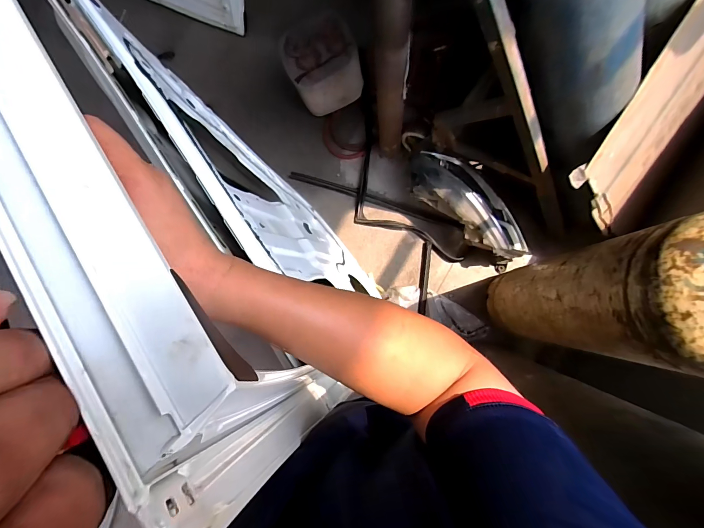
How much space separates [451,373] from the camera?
0.889 ft

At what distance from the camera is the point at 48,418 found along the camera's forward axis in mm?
83

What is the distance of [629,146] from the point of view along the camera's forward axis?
86.6 centimetres

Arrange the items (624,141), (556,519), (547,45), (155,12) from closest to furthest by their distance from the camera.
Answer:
(556,519)
(547,45)
(624,141)
(155,12)

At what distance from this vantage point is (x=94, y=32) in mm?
606

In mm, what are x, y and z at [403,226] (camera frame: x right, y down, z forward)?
(221, -161, 1397)

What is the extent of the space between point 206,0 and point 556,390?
194.0 cm

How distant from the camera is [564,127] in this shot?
85.3cm

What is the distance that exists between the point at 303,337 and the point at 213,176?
47.6 cm

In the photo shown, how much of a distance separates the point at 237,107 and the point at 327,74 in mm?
671

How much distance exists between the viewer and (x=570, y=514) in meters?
0.17

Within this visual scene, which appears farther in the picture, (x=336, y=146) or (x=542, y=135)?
(x=336, y=146)

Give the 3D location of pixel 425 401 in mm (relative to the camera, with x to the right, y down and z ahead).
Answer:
(61, 115, 272)

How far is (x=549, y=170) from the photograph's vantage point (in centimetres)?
101.0

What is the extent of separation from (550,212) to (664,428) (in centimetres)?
89.2

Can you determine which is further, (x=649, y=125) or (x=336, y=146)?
(x=336, y=146)

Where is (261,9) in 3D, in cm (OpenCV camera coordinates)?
(-40.8, -115.2, 147.9)

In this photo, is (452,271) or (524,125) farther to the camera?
(452,271)

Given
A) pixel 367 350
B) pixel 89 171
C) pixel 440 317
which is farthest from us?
pixel 440 317

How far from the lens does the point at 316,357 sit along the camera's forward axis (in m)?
0.27

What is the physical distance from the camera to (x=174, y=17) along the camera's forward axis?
168.4 centimetres

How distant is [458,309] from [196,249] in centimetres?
123.7

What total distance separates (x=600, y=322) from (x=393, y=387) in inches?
20.90
